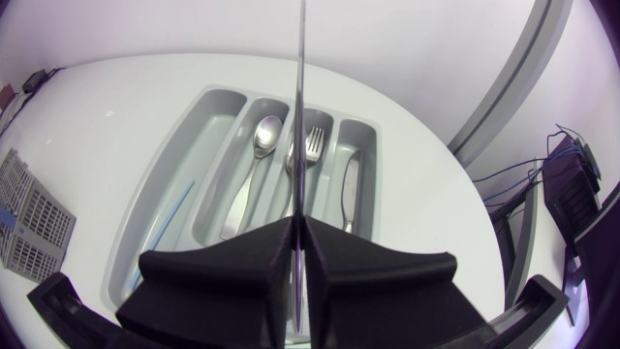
How far off is the fork located at (312,145) from whoever took this picture in centimeters?
32.9 centimeters
How far off is the spoon located at (259,141) from whoever took this picture in centimeters?
31.8 centimeters
How far off is the surface at (329,92) from whoever took this picture in centimeters?
44.2 centimeters
